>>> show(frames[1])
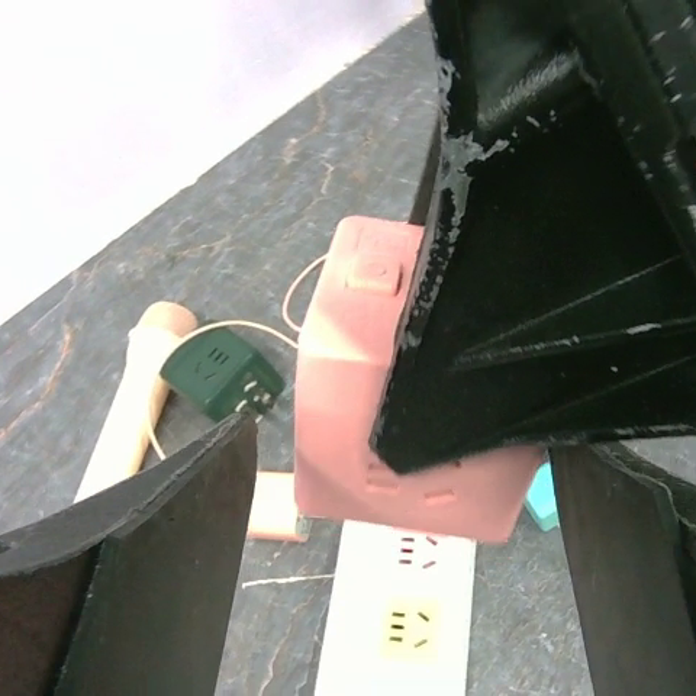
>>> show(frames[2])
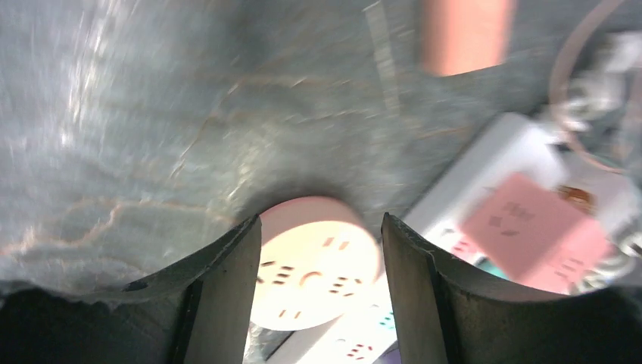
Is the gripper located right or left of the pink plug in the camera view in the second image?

Left

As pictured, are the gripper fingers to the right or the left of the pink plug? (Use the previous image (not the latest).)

Left

